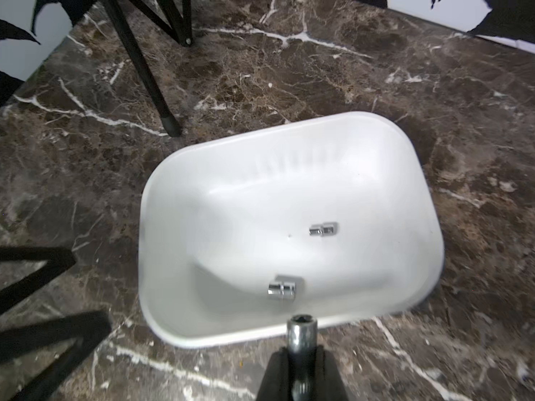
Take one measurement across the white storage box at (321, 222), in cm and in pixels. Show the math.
Physical size: about 24.2 cm
Edges: (138, 258), (432, 201)
Apparent size = sqrt((432 - 138)^2 + (258 - 201)^2) = 299 px
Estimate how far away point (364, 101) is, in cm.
30.3
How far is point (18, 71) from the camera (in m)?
0.384
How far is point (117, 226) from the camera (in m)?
0.293
